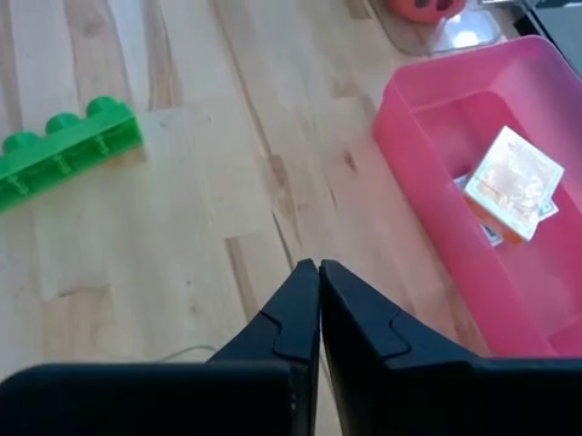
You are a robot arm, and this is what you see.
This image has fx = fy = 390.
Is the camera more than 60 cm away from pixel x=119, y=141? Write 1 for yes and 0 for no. 0
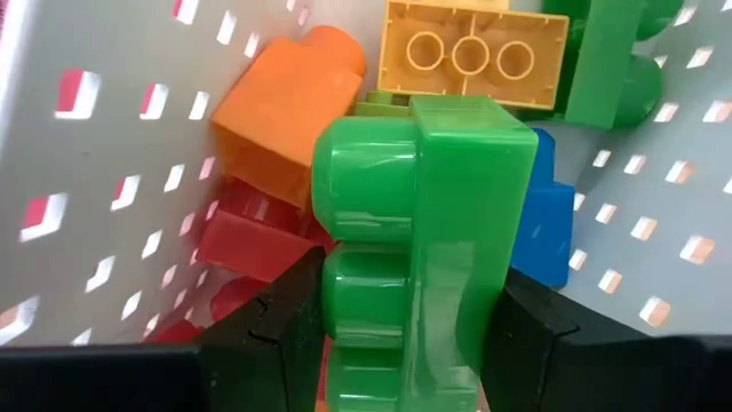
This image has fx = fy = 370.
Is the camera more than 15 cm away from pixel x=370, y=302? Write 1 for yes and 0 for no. 0
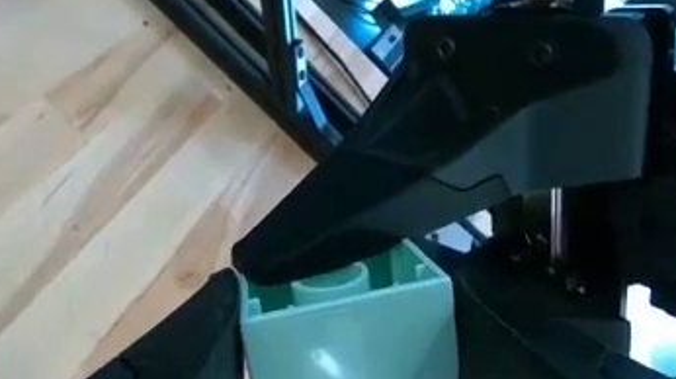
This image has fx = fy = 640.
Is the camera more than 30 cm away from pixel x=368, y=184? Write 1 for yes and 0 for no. 0
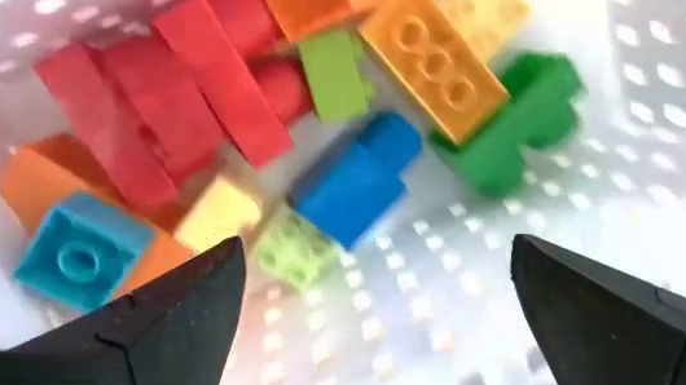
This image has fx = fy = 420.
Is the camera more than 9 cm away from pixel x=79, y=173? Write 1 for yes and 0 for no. 1
